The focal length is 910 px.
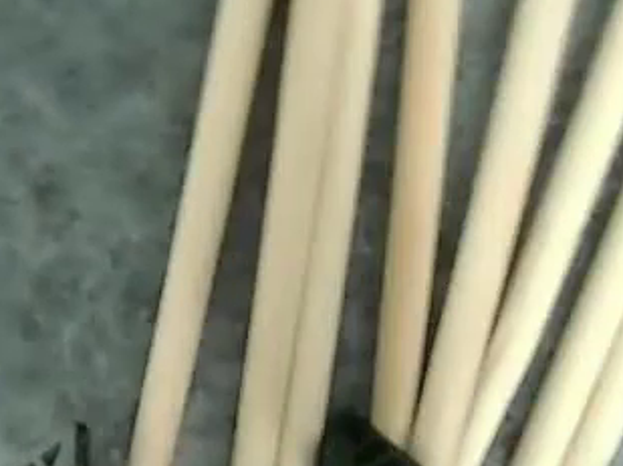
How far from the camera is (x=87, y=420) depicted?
126 mm

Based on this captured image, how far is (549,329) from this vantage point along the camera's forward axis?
12.4cm

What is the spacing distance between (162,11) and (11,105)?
22mm

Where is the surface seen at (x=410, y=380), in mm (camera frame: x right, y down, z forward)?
(13, 19, 123)

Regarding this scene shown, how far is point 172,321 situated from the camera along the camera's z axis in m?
0.12

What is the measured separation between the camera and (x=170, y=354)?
0.12 m

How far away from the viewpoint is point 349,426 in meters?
0.12

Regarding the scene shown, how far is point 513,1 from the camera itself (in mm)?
115

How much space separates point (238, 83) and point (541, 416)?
58 mm

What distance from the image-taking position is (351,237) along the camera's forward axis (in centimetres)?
11.9

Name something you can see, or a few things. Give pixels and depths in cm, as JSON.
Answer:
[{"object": "sticks", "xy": [323, 230], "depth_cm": 11.7}]

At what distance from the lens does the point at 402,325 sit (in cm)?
12.0

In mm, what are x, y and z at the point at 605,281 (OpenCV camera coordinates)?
(35, 6, 119)

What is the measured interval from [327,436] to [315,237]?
28mm
